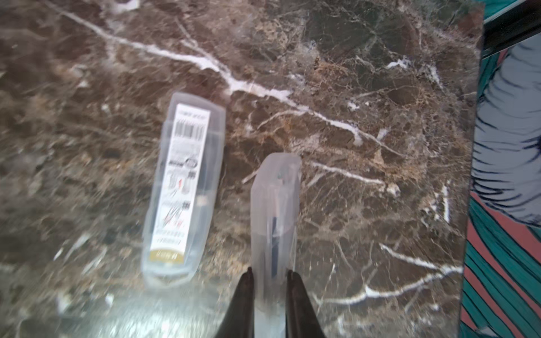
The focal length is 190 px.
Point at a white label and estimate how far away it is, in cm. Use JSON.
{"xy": [190, 122], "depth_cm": 14.4}
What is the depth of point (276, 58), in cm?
17.5
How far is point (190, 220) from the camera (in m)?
0.144
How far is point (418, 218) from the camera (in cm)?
20.7
